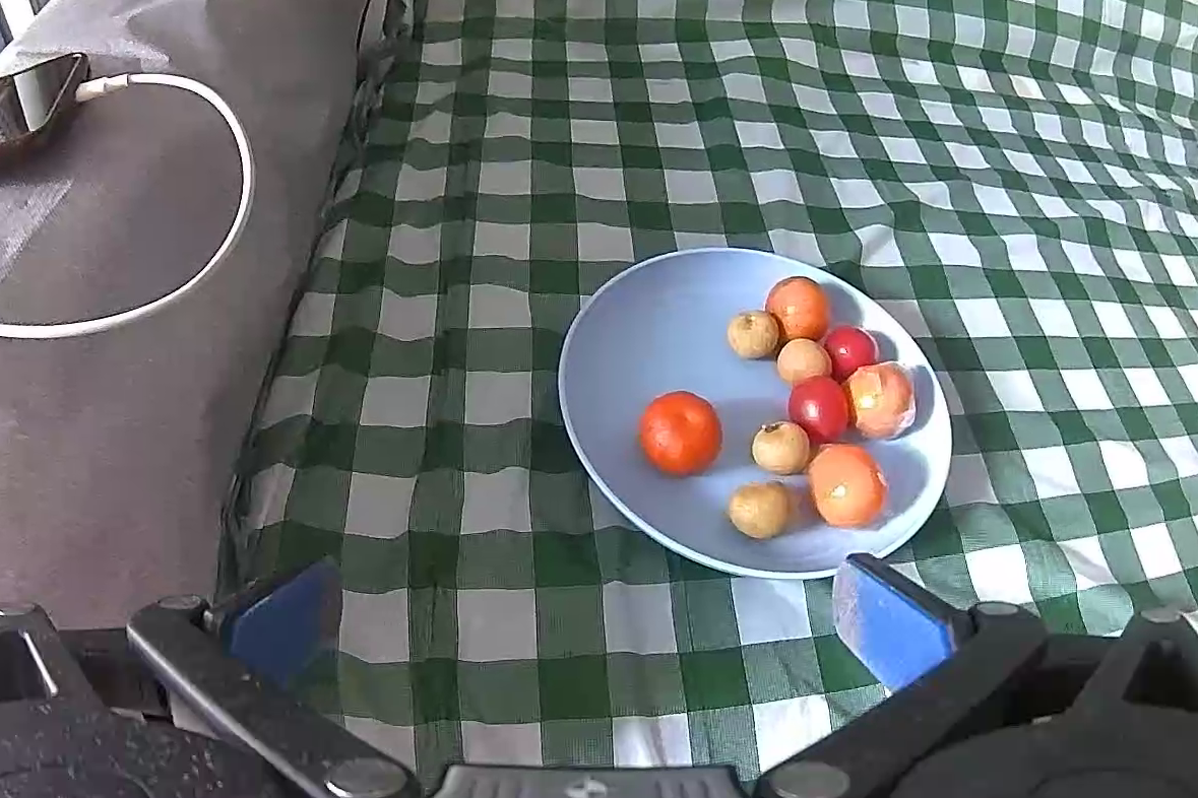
Find the light blue plate. Give the pixel, then the depth in mm. Don't guess: give "null" if it isn't shown.
=> (644, 330), 377 mm
Point to a checked cloth, then give the depth in mm. Don't guess: give "null" if it isn't shown.
=> (919, 56), 592 mm
Looking at the picture, what's the actual width of the bare orange at (680, 431)? Don't guess: give "null" if it isn't shown.
=> The bare orange at (680, 431) has a width of 37 mm.
Find a grey covered armrest. Give the pixel, then the depth in mm. Don't guess: give "null" if it isn't shown.
=> (104, 269), 221 mm
